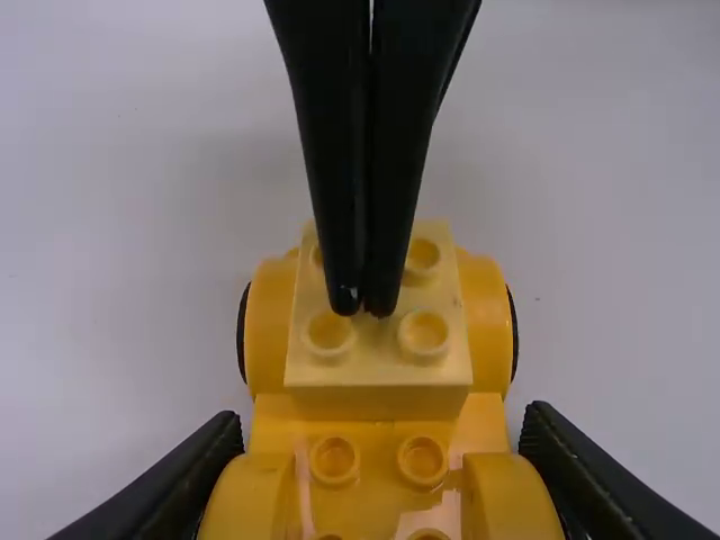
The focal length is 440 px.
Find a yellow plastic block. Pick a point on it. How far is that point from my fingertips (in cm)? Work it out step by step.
Where the fingertips would meet: at (371, 433), depth ≈ 9.5 cm
Yellow plastic block: at (401, 366), depth ≈ 7.8 cm
Ahead = object depth − fingertip depth = 7.8 − 9.5 = -1.7 cm
Right of the fingertips ≈ 0.5 cm
Down from the fingertips ≈ -1.8 cm
Distance = √(ahead² + right² + down²) = √((-1.7)² + 0.5² + (-1.8)²) = 2.5 cm
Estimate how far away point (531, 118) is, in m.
0.189
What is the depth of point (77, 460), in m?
0.103
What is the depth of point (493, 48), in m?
0.228
